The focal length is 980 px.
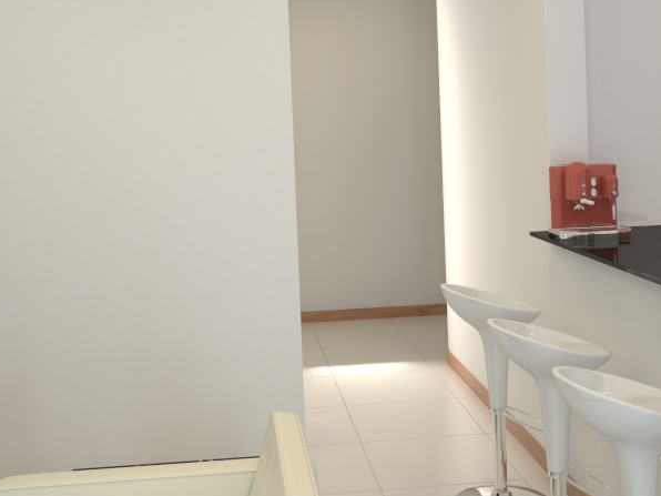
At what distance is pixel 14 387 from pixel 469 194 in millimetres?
2919

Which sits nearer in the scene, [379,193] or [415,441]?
[415,441]

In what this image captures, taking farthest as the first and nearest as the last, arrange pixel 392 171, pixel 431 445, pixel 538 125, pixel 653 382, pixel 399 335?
1. pixel 392 171
2. pixel 399 335
3. pixel 431 445
4. pixel 538 125
5. pixel 653 382

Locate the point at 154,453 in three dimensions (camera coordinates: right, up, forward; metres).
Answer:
(-0.90, -1.05, 5.17)

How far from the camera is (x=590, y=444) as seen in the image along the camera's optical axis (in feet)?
14.3

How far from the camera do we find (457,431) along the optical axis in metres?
5.64

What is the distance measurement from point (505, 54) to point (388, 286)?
379 centimetres

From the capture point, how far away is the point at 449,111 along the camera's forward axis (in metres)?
6.59

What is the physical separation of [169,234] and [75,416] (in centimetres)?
104

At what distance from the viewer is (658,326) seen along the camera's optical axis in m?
3.57

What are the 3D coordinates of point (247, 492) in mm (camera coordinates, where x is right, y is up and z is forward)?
(-248, -727, 3025)

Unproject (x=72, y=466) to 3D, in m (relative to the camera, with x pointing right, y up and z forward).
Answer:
(-1.32, -1.11, 5.13)

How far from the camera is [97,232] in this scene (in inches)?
196

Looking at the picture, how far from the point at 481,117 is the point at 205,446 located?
2.44 meters

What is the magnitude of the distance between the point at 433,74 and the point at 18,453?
494cm

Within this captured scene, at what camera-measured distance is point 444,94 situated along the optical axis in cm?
672

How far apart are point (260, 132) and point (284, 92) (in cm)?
24

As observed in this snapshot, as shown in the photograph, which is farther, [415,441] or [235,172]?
[415,441]

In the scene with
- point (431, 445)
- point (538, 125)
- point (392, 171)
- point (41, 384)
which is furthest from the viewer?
point (392, 171)

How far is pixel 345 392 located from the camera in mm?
6488

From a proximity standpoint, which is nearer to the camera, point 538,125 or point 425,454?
point 538,125

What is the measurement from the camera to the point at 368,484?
4.90 meters

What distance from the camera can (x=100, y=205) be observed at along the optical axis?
4.97 meters
